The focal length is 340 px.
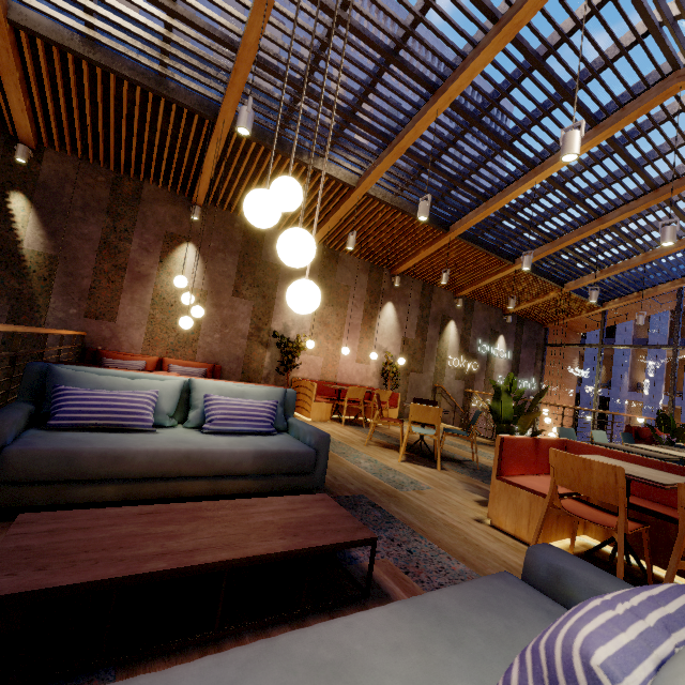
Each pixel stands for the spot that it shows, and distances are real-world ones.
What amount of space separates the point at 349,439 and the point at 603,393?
1132 inches

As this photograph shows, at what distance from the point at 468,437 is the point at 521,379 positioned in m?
9.43

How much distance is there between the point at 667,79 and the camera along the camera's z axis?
498cm

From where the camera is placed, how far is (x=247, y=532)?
170cm

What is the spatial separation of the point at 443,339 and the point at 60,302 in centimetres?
966

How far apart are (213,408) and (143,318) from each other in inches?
187

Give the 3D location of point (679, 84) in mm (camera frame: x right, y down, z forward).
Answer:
(4799, -3685, 4883)

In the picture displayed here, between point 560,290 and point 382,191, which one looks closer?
point 382,191

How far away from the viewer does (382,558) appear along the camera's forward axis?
2.26 m

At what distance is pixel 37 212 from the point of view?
232 inches

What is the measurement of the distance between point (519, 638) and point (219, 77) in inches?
259

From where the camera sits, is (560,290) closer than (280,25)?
No

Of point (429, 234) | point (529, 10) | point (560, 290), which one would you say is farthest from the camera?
point (560, 290)

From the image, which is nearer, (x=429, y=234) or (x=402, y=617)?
(x=402, y=617)

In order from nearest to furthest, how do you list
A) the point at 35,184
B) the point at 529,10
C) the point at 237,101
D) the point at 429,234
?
1. the point at 529,10
2. the point at 237,101
3. the point at 35,184
4. the point at 429,234

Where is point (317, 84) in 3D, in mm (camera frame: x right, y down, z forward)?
(-371, -3812, 5051)

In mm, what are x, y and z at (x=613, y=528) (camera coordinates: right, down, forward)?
(1741, 1191, 2197)

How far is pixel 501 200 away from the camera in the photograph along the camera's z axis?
7094mm

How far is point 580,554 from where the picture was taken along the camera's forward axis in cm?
276

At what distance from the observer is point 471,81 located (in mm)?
5051

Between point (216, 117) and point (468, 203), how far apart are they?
17.2ft

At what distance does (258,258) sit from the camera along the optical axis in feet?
25.9

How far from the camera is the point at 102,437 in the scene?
2.41m
